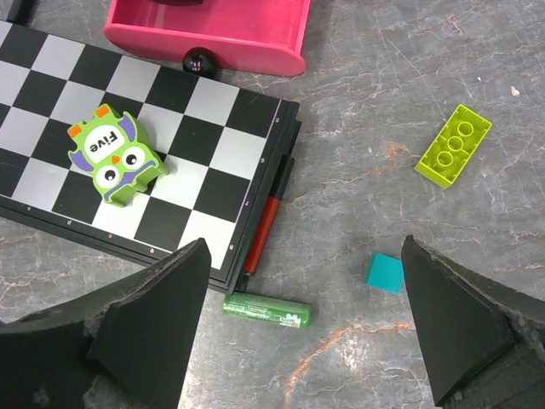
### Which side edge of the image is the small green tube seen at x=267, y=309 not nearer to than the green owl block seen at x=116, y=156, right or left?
left

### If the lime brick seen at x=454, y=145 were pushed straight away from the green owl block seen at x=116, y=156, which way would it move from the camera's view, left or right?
right

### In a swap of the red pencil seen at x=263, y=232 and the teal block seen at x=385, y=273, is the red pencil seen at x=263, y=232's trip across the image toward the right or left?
right

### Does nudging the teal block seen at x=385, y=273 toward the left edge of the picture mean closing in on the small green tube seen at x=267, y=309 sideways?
yes

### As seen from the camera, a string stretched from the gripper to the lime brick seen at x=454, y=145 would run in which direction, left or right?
right

